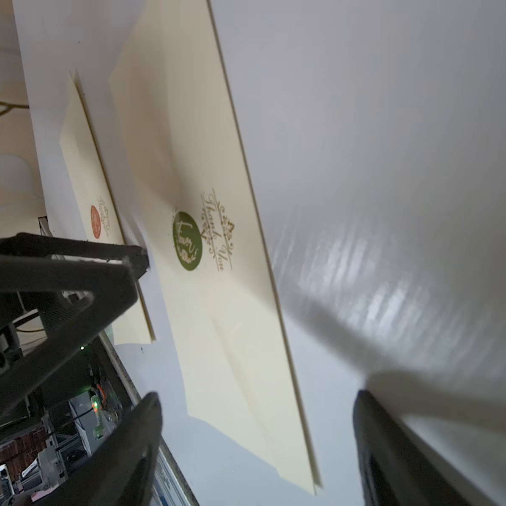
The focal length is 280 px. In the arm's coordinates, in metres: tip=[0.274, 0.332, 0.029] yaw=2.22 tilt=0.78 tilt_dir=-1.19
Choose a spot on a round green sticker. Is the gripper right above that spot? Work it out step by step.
Round green sticker: at (184, 228)
Spot straight below the gripper: (302, 371)
Error right in the picture ~ -0.079 m
Error up in the picture ~ 0.043 m
Picture right, in the arm's axes = (cos(yaw), sin(yaw)) = (cos(2.22), sin(2.22)) = (-0.605, 0.797)
Picture up, in the arm's axes = (-sin(yaw), cos(yaw)) = (-0.797, -0.605)
Move = error right * picture right + error up * picture up = -0.079 * (-0.605, 0.797) + 0.043 * (-0.797, -0.605) = (0.014, -0.089) m
Target = tip + move = (0.274, 0.332) + (0.014, -0.089) = (0.288, 0.243) m
Length of the move = sqrt(0.014**2 + (-0.089)**2) = 0.090 m
Lined up (within 0.02 m)? 0.090 >= 0.02, so no
